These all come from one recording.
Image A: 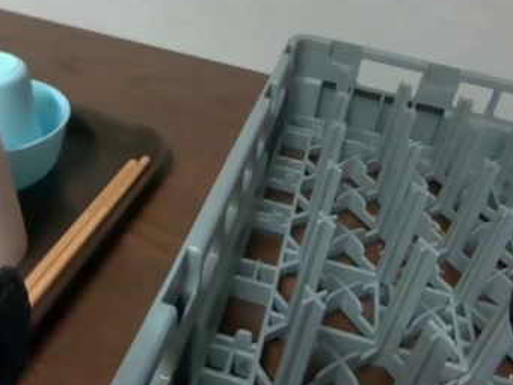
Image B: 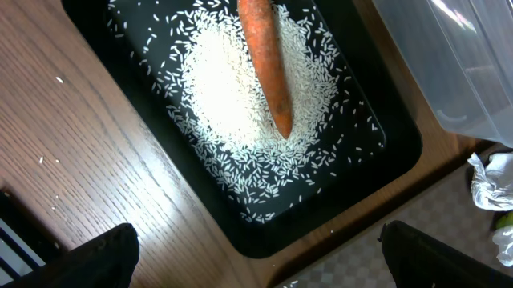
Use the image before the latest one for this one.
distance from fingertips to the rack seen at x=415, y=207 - 25 centimeters.
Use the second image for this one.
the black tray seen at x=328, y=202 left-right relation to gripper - Right.
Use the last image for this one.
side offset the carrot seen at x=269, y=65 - Right: 1 centimeter.
